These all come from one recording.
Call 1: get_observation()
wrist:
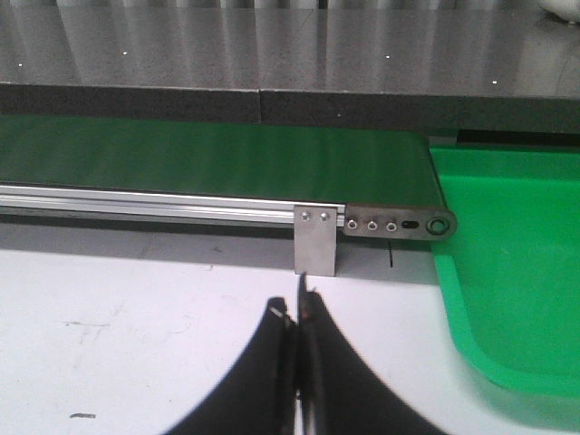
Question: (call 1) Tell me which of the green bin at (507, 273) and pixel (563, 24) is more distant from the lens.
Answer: pixel (563, 24)

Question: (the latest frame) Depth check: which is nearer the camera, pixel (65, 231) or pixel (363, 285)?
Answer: pixel (363, 285)

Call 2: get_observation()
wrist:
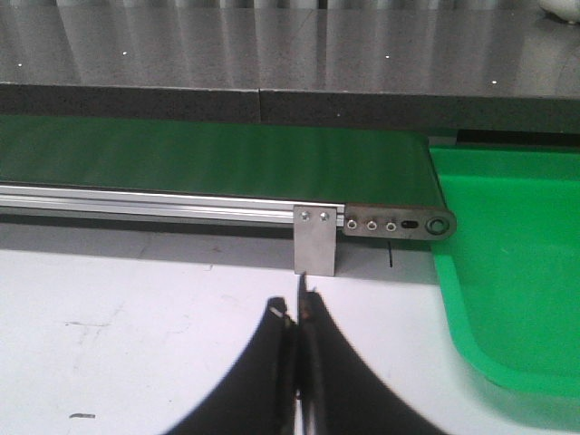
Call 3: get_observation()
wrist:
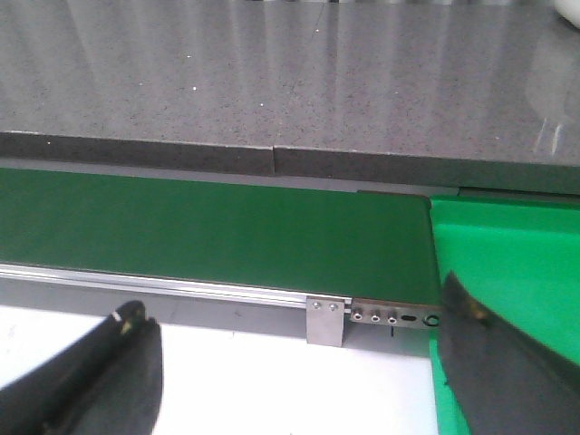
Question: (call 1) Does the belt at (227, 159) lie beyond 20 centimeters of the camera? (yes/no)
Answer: yes

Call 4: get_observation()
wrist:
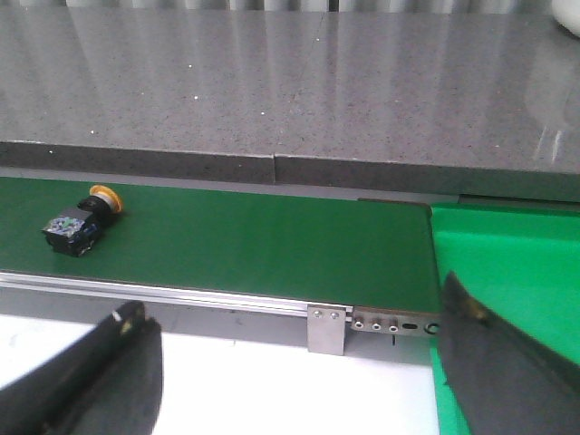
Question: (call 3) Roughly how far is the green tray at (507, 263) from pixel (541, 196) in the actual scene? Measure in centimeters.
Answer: 9.4 centimeters

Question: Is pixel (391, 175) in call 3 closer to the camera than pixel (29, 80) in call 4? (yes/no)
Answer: yes

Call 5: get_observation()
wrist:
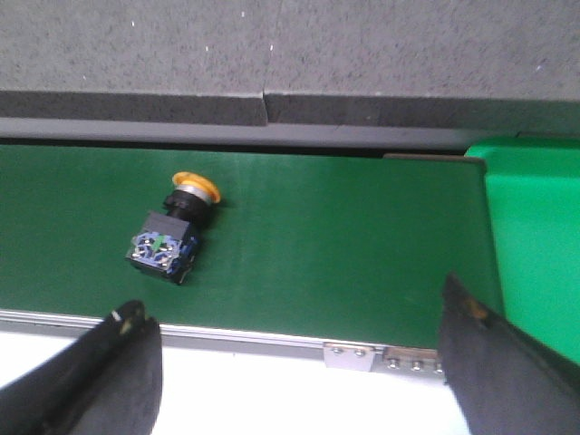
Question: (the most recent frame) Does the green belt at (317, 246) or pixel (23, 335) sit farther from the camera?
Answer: pixel (23, 335)

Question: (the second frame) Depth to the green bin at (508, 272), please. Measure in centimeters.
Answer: 37.5 centimeters

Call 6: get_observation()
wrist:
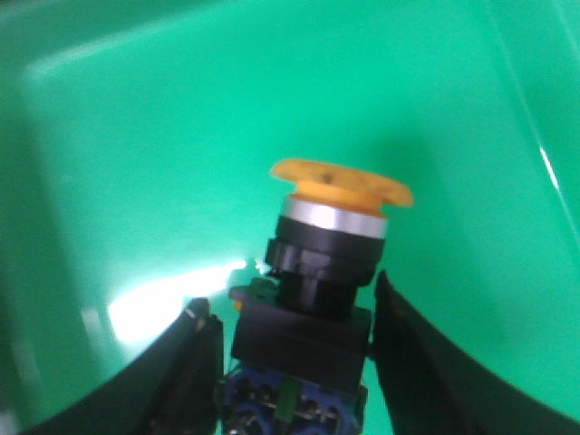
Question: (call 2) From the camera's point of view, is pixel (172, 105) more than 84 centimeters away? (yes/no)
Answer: no

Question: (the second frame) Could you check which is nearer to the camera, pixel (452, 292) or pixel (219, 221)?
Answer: pixel (452, 292)

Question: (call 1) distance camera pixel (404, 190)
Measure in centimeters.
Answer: 35.0 centimeters

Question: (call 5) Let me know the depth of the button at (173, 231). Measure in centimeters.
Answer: 29.7 centimeters

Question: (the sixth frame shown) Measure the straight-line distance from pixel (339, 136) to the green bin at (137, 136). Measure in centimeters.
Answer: 9.2 centimeters

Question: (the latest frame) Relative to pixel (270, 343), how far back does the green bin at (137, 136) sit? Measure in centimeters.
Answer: 11.0 centimeters

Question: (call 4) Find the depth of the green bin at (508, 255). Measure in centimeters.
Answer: 52.2 centimeters

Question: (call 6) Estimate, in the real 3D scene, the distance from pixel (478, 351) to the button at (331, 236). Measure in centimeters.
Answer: 13.4 centimeters

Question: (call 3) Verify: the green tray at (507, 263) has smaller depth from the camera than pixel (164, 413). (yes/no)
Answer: no

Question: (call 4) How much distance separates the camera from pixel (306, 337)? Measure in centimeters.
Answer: 44.2 centimeters

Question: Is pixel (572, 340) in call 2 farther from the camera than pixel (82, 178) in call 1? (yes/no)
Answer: no

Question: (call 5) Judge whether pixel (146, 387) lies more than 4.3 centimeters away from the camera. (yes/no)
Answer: yes

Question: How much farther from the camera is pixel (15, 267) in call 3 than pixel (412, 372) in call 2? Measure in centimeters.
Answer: 13.4 centimeters

